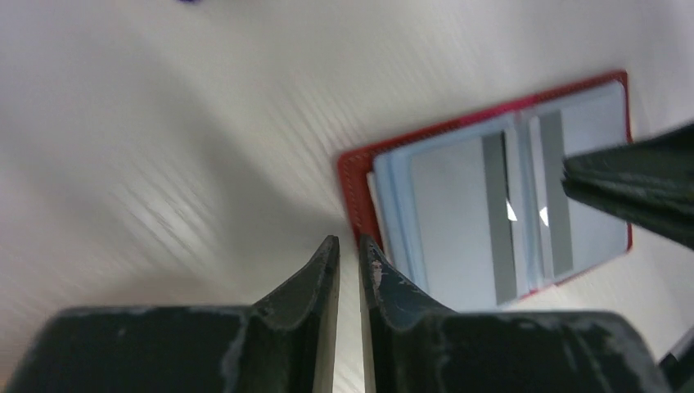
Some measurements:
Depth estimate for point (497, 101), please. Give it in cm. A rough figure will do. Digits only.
16

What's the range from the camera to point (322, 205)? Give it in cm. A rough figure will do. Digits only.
15

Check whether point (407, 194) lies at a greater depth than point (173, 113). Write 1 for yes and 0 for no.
1

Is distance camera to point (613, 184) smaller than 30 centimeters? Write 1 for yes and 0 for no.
1

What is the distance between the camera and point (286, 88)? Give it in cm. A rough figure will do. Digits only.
13

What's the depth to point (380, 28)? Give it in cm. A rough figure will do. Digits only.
14

